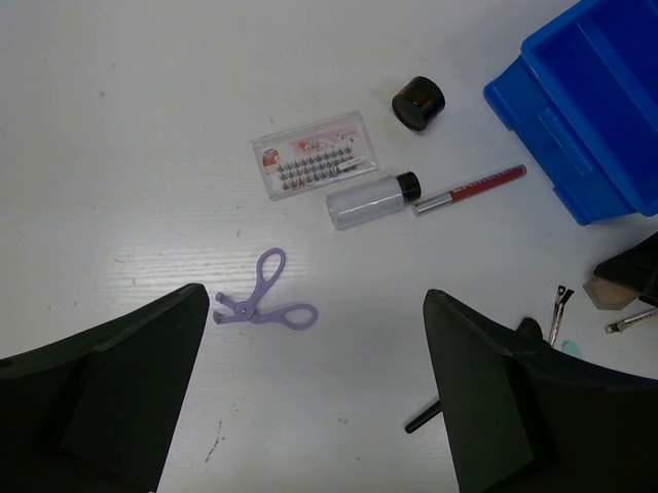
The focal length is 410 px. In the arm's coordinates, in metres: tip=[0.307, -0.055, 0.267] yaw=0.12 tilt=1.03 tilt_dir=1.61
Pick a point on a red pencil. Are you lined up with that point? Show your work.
Red pencil: at (473, 186)
Spot straight below the gripper: (291, 302)
Offset right in the image: about 0.188 m
Offset up in the image: about 0.123 m
Image right, in the arm's axes = (cos(yaw), sin(yaw)) = (cos(0.12), sin(0.12)) = (0.993, 0.120)
Image up, in the arm's axes = (-sin(yaw), cos(yaw)) = (-0.120, 0.993)
Move = offset right * image right + offset up * image up = 0.188 * (0.993, 0.120) + 0.123 * (-0.120, 0.993) = (0.172, 0.145) m
Goal = tip + move = (0.307, -0.055) + (0.172, 0.145) = (0.479, 0.090) m
Distance to move = sqrt(0.172^2 + 0.145^2) = 0.225 m
Lined up (within 0.02 m)? 0.225 >= 0.02, so no
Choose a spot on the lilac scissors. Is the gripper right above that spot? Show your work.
Lilac scissors: at (245, 309)
Spot straight below the gripper: (291, 302)
Offset right in the image: about -0.045 m
Offset up in the image: about -0.007 m
Image right, in the arm's axes = (cos(yaw), sin(yaw)) = (cos(0.12), sin(0.12)) = (0.993, 0.120)
Image up, in the arm's axes = (-sin(yaw), cos(yaw)) = (-0.120, 0.993)
Move = offset right * image right + offset up * image up = -0.045 * (0.993, 0.120) + (-0.007) * (-0.120, 0.993) = (-0.044, -0.012) m
Goal = tip + move = (0.307, -0.055) + (-0.044, -0.012) = (0.263, -0.067) m
Distance to move = sqrt((-0.044)^2 + (-0.012)^2) = 0.046 m
Lined up (within 0.02 m)? 0.046 >= 0.02, so no
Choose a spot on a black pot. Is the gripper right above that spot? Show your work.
Black pot: at (418, 103)
Spot straight below the gripper: (291, 302)
Offset right in the image: about 0.118 m
Offset up in the image: about 0.194 m
Image right, in the arm's axes = (cos(yaw), sin(yaw)) = (cos(0.12), sin(0.12)) = (0.993, 0.120)
Image up, in the arm's axes = (-sin(yaw), cos(yaw)) = (-0.120, 0.993)
Move = offset right * image right + offset up * image up = 0.118 * (0.993, 0.120) + 0.194 * (-0.120, 0.993) = (0.094, 0.207) m
Goal = tip + move = (0.307, -0.055) + (0.094, 0.207) = (0.401, 0.152) m
Distance to move = sqrt(0.094^2 + 0.207^2) = 0.227 m
Lined up (within 0.02 m)? 0.227 >= 0.02, so no
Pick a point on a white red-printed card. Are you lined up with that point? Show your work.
White red-printed card: at (315, 154)
Spot straight below the gripper: (291, 302)
Offset right in the image: about 0.020 m
Offset up in the image: about 0.153 m
Image right, in the arm's axes = (cos(yaw), sin(yaw)) = (cos(0.12), sin(0.12)) = (0.993, 0.120)
Image up, in the arm's axes = (-sin(yaw), cos(yaw)) = (-0.120, 0.993)
Move = offset right * image right + offset up * image up = 0.020 * (0.993, 0.120) + 0.153 * (-0.120, 0.993) = (0.002, 0.154) m
Goal = tip + move = (0.307, -0.055) + (0.002, 0.154) = (0.309, 0.099) m
Distance to move = sqrt(0.002^2 + 0.154^2) = 0.154 m
Lined up (within 0.02 m)? 0.154 >= 0.02, so no
